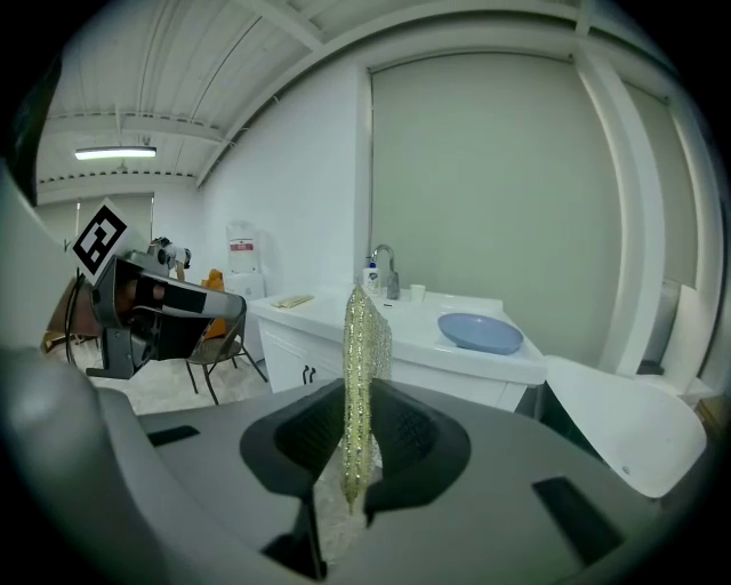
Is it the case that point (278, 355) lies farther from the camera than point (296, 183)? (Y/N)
N.
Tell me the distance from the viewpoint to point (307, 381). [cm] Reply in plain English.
Roughly 60 cm from the viewpoint.
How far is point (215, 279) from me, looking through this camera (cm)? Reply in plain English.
Close to 208 cm.
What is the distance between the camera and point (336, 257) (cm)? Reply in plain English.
Approximately 102 cm.
